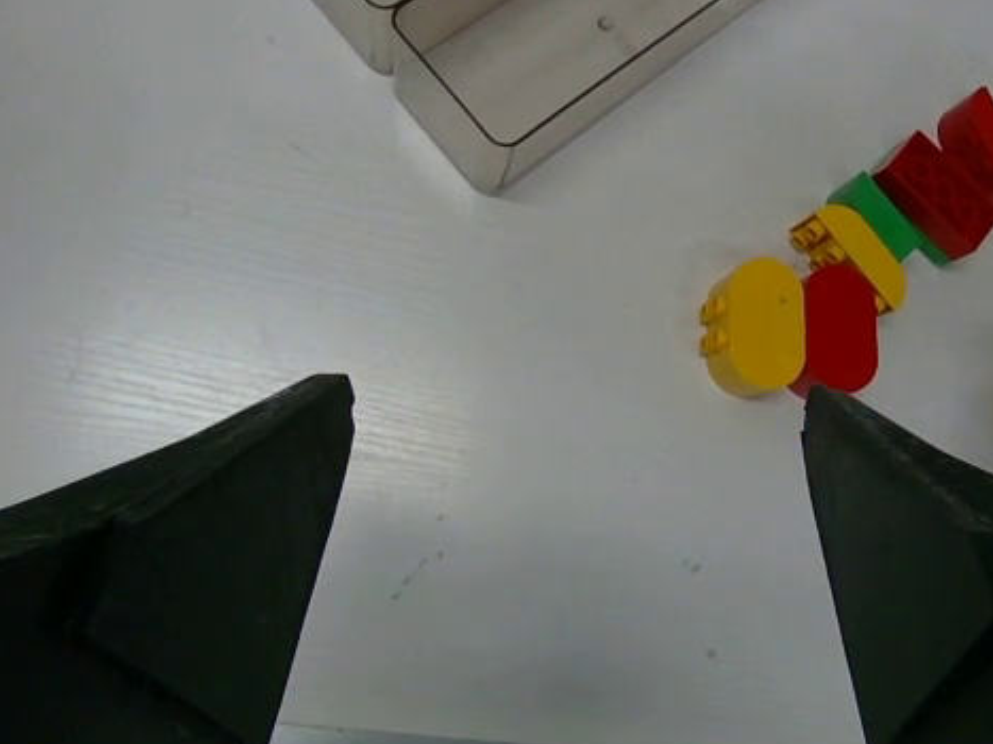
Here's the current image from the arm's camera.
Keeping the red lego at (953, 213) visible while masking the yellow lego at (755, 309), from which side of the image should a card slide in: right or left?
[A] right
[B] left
[B] left
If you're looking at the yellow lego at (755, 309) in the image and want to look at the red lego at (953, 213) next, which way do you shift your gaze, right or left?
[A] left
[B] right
[B] right
